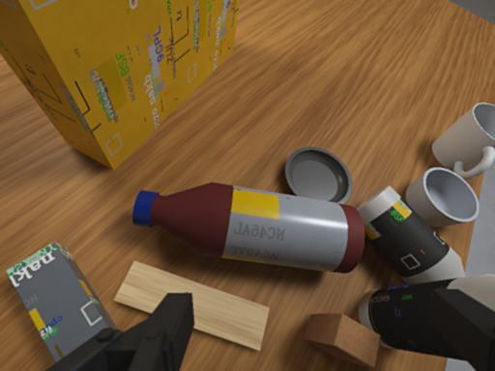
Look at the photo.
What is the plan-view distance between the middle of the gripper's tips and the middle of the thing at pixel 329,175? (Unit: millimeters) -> 159 millimetres.
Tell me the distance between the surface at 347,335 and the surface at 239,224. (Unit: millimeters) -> 107 millimetres.
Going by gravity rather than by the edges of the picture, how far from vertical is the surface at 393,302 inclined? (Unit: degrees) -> 0 degrees.
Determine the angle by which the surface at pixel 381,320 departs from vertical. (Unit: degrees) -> 0 degrees.
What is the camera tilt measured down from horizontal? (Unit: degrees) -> 60 degrees.
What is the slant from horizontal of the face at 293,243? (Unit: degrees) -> 40 degrees.
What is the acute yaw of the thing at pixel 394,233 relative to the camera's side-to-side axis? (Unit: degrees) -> 53 degrees.
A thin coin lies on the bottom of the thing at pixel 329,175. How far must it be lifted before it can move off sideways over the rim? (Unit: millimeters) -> 11 millimetres.
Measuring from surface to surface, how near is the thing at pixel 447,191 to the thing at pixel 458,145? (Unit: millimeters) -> 7 millimetres.
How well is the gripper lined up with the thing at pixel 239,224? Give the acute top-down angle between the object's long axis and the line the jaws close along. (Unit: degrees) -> 6 degrees.
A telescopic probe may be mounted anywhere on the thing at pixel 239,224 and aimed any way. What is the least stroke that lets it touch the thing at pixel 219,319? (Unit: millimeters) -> 24 millimetres.
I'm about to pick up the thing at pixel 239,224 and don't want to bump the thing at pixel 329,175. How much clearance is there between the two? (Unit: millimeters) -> 8 millimetres.
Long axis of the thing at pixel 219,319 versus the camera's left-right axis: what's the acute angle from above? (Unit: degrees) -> 17 degrees.
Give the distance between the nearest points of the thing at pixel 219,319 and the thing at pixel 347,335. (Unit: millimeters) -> 36 millimetres.
